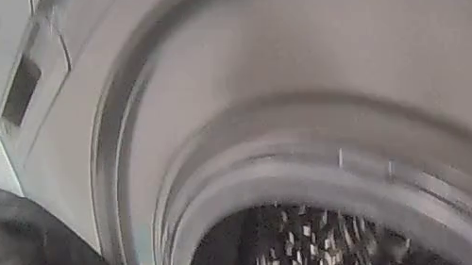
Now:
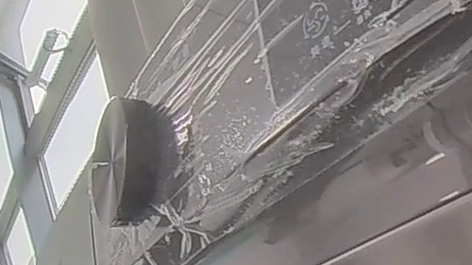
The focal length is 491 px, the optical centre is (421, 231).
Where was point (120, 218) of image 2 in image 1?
out of view
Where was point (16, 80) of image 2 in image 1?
out of view
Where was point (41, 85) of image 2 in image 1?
out of view
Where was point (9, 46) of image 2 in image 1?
out of view
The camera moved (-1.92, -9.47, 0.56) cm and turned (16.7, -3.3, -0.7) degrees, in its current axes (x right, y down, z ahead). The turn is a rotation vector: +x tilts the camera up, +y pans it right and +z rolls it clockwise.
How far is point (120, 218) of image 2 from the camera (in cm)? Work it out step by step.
Same point in image 1: out of view, so can't triangulate
Depth ≈ 19.9 cm
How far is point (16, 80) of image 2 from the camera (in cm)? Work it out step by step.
Same point in image 1: out of view, so can't triangulate
Depth ≈ 227.3 cm
